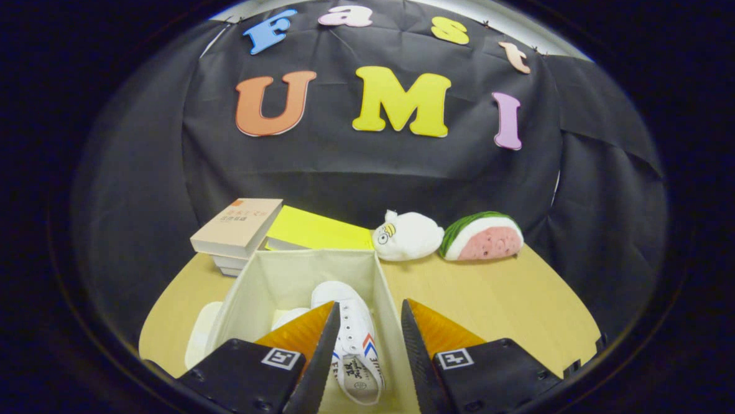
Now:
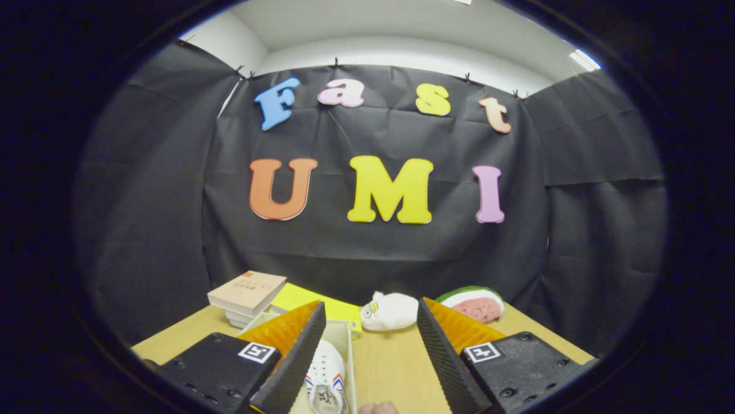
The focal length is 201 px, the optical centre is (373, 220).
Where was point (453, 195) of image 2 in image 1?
[471, 115]
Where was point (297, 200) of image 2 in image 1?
[292, 112]
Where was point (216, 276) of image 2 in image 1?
[202, 211]
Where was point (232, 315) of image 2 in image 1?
[222, 260]
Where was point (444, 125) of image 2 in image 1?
[462, 52]
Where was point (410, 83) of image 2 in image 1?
[424, 14]
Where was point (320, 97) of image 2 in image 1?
[321, 20]
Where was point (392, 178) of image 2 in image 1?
[405, 89]
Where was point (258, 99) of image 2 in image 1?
[247, 32]
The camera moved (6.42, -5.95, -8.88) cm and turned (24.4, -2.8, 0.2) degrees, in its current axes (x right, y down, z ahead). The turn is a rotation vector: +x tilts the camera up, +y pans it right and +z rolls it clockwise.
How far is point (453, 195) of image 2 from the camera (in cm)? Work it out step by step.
Match in image 1: (471, 115)
Lens distortion: too large to triangulate
Depth by eye ~ 80.6 cm
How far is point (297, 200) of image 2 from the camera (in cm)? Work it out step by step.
Match in image 1: (292, 112)
Lens distortion: too large to triangulate
Depth by eye ~ 77.5 cm
